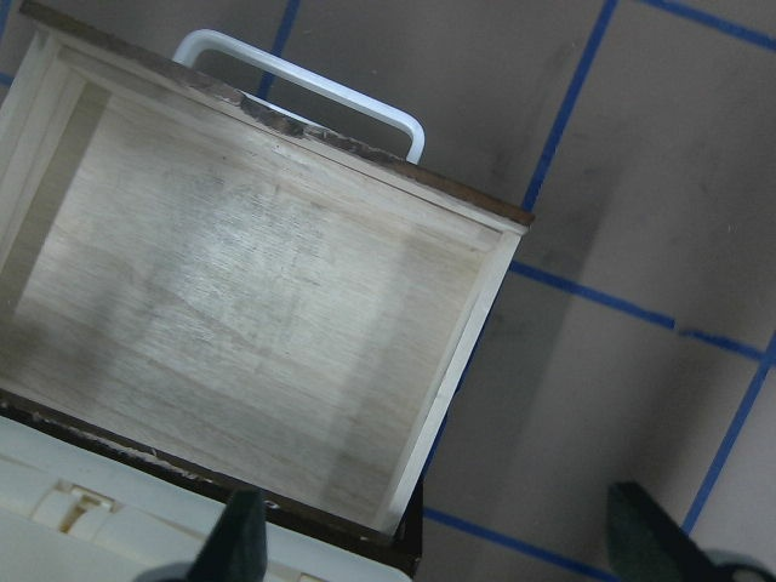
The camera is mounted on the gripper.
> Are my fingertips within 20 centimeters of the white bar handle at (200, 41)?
no
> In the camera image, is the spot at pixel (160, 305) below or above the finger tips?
above
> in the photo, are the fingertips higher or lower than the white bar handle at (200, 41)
lower
